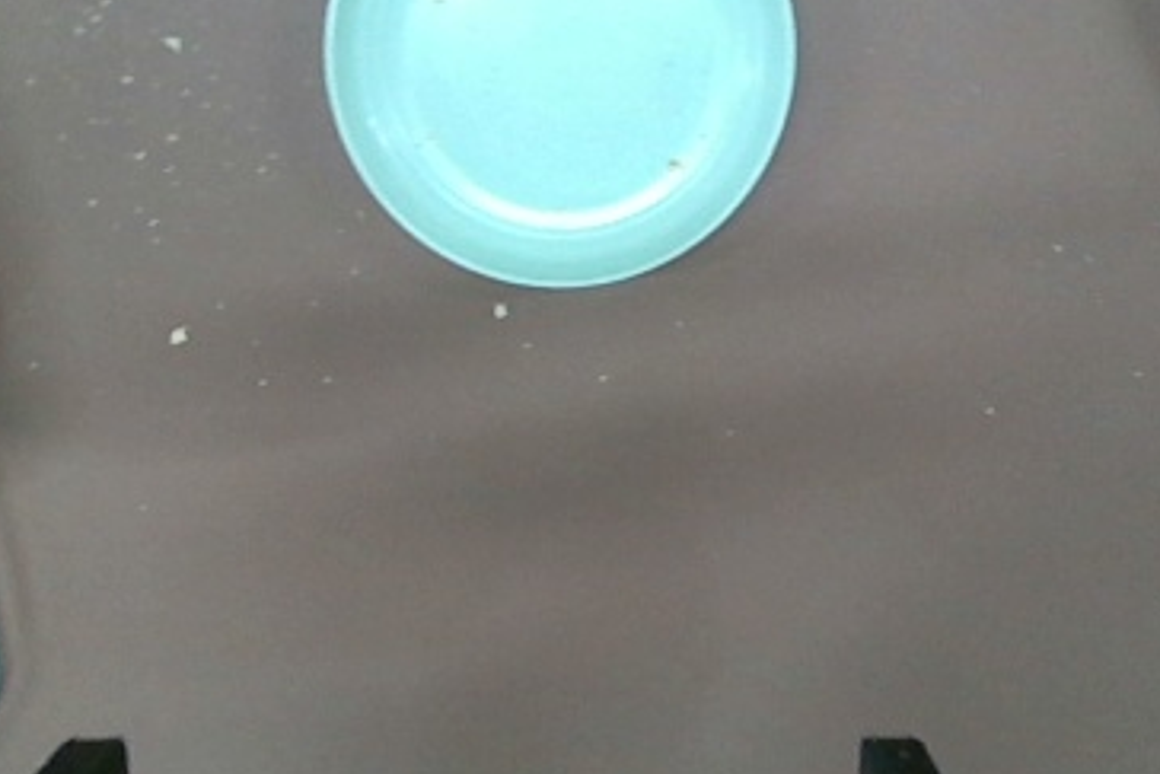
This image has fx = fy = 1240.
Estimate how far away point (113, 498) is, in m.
0.600
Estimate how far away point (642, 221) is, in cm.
55.6
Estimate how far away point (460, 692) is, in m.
0.628
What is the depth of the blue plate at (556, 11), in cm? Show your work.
Physical span ≈ 20.0 cm
Opposite edges: (326, 50), (795, 50)
Apparent span = 795 - 326 = 469 px
Depth = focal length * physical span / apparent span = 1240 * 20.0 / 469 = 52.9 cm
